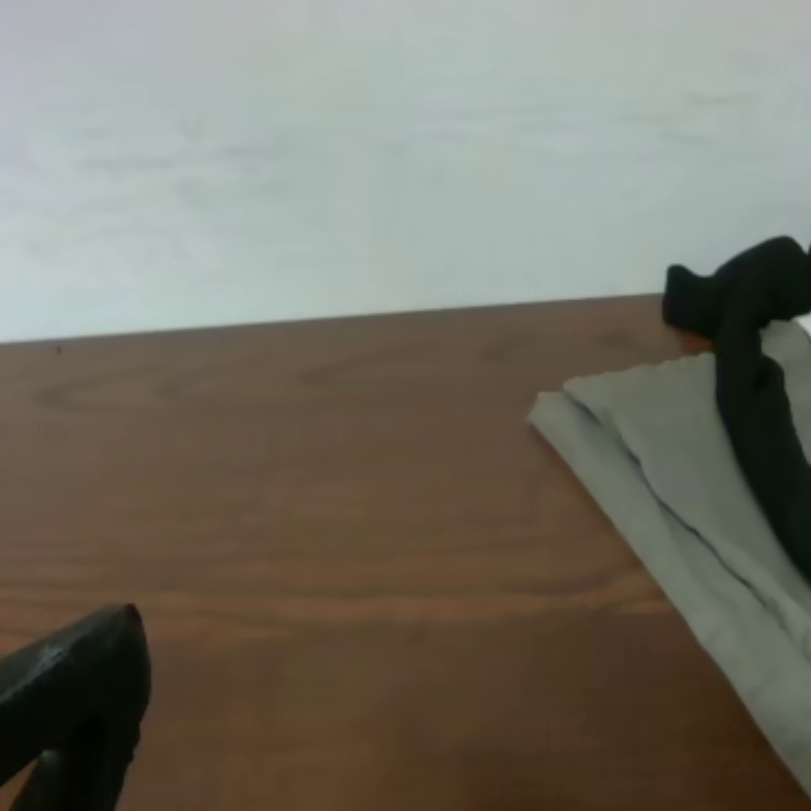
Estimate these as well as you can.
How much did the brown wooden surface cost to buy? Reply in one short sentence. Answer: The photo can't tell me what the wooden surface cost.
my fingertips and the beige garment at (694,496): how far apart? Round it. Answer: Approximately 0.28 meters
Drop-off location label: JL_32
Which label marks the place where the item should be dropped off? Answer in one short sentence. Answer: The drop-off location is labelled JL_32.
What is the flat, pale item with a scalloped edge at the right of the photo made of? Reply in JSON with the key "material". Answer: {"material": "fabric"}
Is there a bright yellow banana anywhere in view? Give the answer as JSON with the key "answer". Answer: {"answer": "no"}
